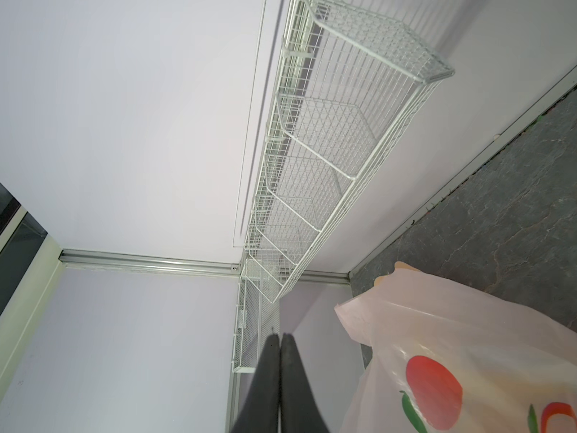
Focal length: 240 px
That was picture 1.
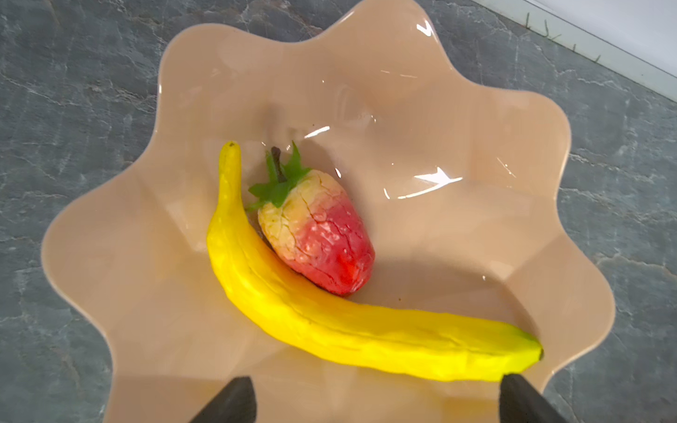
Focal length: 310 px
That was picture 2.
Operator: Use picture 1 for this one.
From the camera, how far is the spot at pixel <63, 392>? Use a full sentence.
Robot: The camera sees the spot at pixel <63, 392> at a depth of 57.2 cm.
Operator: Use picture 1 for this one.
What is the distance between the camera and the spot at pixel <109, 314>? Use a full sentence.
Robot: The spot at pixel <109, 314> is at a depth of 67.0 cm.
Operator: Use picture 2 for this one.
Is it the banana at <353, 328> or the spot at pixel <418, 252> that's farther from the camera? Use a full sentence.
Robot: Between the banana at <353, 328> and the spot at pixel <418, 252>, the more distant from the lens is the spot at pixel <418, 252>.
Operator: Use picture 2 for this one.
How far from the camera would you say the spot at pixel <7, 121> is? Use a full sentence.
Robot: Along the camera's viewing axis, the spot at pixel <7, 121> is 20.8 cm out.
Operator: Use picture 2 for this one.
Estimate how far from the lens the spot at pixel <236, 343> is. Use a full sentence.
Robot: Seen from the camera, the spot at pixel <236, 343> lies at a depth of 18.8 cm.
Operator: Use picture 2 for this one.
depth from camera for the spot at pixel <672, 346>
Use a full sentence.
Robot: The spot at pixel <672, 346> sits 21.6 cm from the camera.
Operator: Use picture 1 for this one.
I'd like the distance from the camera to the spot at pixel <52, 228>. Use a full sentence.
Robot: From where the picture was taken, the spot at pixel <52, 228> is about 63.6 cm away.
